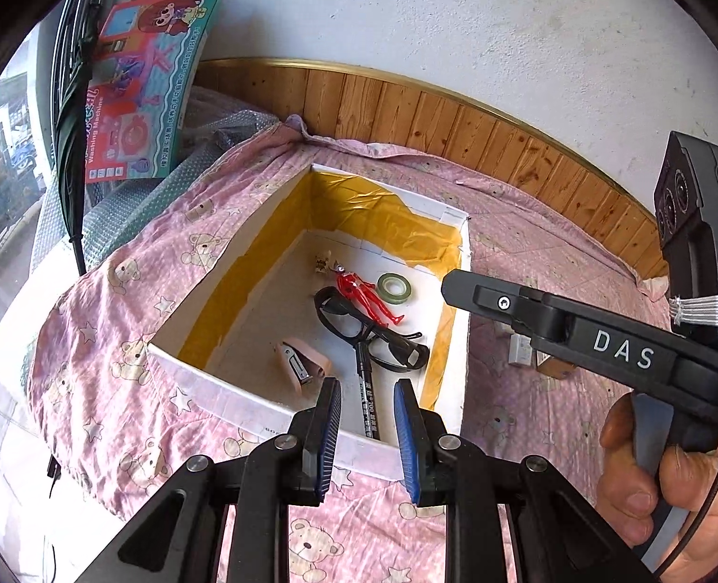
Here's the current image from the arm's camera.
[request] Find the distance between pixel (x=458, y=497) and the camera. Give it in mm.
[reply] 54 mm
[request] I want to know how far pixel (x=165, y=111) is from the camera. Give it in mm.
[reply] 433 mm
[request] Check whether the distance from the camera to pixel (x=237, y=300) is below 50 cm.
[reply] Yep
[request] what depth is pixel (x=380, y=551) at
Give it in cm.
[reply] 18.7 cm
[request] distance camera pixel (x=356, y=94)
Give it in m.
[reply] 0.591 m
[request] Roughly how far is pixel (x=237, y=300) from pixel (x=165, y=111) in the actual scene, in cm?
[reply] 50.5 cm
